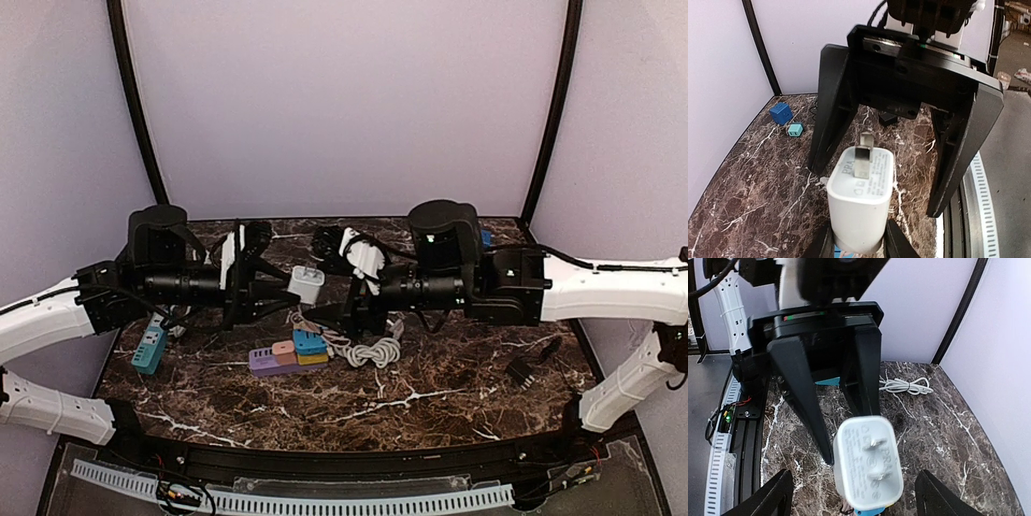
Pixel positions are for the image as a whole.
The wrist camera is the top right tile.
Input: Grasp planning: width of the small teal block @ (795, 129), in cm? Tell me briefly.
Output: Maybe 5.5 cm.
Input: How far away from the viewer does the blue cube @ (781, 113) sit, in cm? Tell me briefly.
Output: It's about 62.5 cm away.
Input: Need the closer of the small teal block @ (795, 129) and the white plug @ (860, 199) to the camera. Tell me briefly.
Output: Looks like the white plug.
